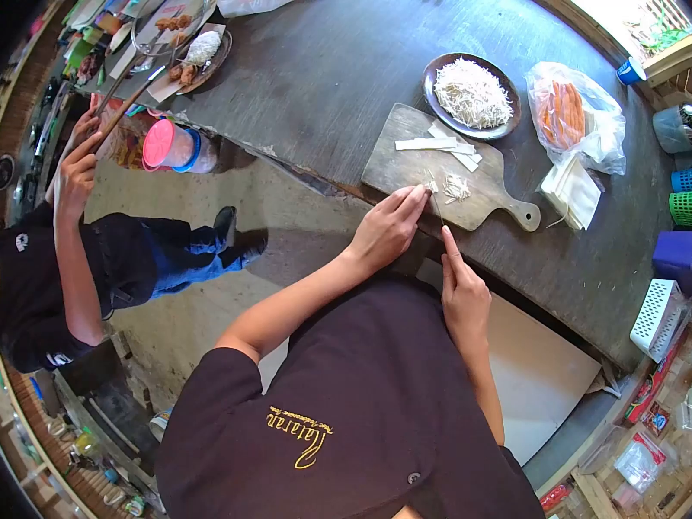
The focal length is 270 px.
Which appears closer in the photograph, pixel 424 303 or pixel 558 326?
pixel 424 303

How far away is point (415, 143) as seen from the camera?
1.307 ft

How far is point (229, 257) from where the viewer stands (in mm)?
1434

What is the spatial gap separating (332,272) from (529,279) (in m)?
0.361

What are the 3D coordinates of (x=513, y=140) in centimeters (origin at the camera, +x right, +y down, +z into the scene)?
(30.4, -22.3, 38.4)

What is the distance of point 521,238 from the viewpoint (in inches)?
15.79

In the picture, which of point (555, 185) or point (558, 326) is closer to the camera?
point (555, 185)

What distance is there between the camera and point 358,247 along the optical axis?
1.351 feet

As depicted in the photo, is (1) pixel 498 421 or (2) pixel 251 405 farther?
(1) pixel 498 421

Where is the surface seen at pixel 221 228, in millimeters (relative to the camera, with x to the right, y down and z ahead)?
(-738, -183, 1455)

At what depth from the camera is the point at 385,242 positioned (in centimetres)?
38.3

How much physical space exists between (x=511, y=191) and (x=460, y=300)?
237 millimetres

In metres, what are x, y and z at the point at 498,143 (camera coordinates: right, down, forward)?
(0.271, -0.214, 0.390)

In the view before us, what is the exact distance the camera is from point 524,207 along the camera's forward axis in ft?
1.256

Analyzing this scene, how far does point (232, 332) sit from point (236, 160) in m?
1.373

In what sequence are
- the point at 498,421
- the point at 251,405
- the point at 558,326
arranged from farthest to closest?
the point at 558,326
the point at 498,421
the point at 251,405

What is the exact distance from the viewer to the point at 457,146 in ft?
1.271

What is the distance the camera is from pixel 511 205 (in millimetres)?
388

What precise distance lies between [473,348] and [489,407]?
0.343 ft

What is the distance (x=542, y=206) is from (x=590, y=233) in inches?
5.75

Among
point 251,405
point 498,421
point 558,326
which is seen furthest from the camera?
point 558,326

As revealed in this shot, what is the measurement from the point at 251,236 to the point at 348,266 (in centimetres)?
120.8

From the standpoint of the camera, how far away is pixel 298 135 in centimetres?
43.4
